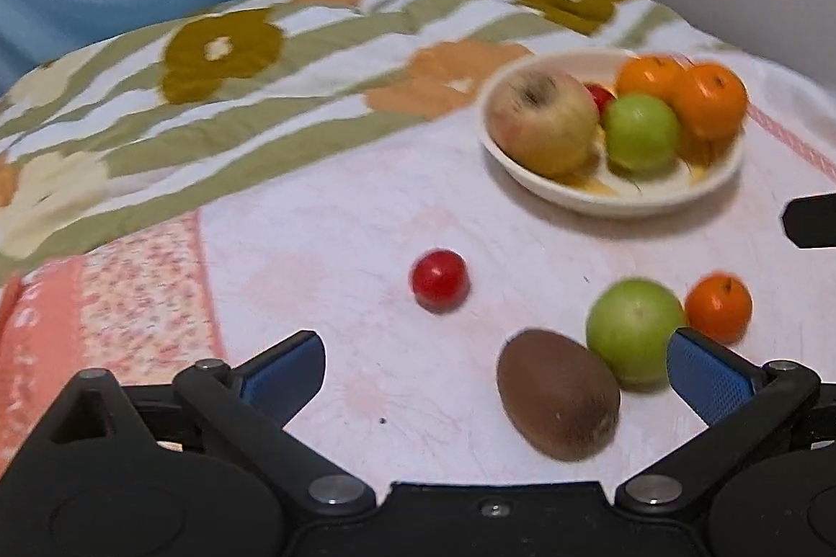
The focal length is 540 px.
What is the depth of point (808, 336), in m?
0.282
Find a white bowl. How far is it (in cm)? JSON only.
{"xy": [627, 198], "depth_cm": 32.1}
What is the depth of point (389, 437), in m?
0.252
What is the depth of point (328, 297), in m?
0.317
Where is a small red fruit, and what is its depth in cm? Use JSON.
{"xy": [439, 279], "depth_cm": 29.9}
